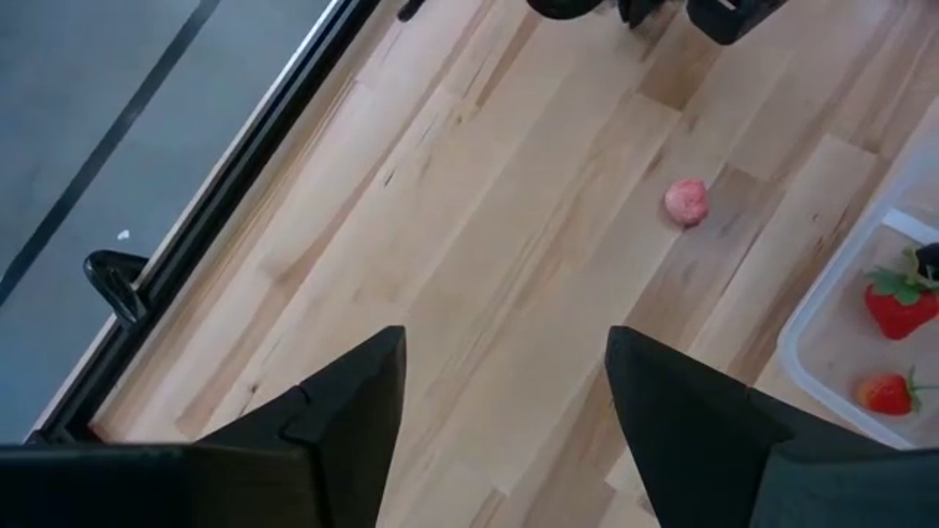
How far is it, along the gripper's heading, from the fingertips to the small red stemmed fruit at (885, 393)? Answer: 14.0 cm
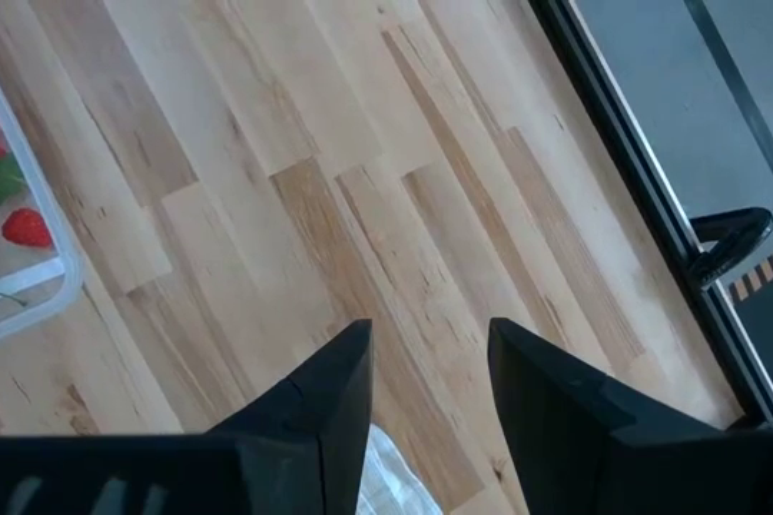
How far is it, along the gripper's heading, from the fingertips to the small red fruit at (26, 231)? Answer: 18.5 cm
